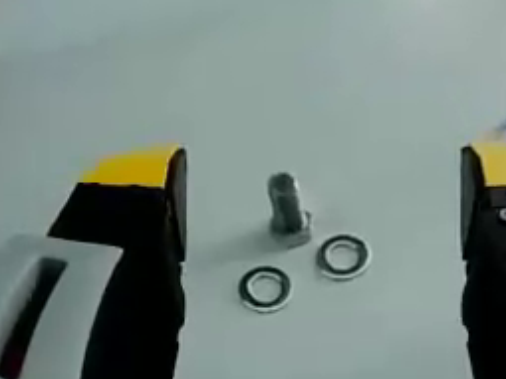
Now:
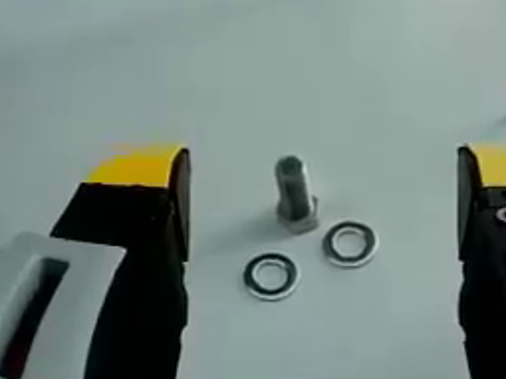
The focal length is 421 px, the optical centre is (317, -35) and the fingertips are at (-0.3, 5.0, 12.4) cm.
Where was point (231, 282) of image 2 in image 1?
[226, 294]
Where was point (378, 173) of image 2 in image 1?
[370, 187]
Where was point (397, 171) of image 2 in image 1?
[390, 185]
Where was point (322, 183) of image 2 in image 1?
[314, 198]
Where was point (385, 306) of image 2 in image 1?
[380, 316]
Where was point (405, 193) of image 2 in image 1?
[400, 206]
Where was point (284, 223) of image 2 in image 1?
[277, 237]
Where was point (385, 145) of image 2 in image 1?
[378, 159]
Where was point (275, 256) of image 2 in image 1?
[269, 269]
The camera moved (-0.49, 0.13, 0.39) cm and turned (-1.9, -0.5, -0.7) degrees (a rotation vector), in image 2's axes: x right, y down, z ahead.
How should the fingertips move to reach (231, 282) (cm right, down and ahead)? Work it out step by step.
Match in image 1: (226, 294)
Lens distortion: too large to triangulate
Estimated depth ~ 21.6 cm
Right of the camera ~ -5.7 cm
Down from the camera ~ 21.0 cm
From the fingertips = (right, down, depth) - fingertips = (-5.7, 21.0, 21.6) - (-0.3, 5.0, 12.4) = (-5.4, 16.0, 9.2) cm
Would closing now pinch that exact spot? no
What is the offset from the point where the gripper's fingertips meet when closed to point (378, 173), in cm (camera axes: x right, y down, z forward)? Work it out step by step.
Match in image 1: (370, 187)
Lens distortion: too large to triangulate
Estimated depth ~ 29.4 cm
Right of the camera ~ 4.7 cm
Down from the camera ~ 16.1 cm
From the fingertips = (right, down, depth) - fingertips = (4.7, 16.1, 29.4) - (-0.3, 5.0, 12.4) = (5.0, 11.1, 17.0) cm
Would closing now pinch that exact spot? no
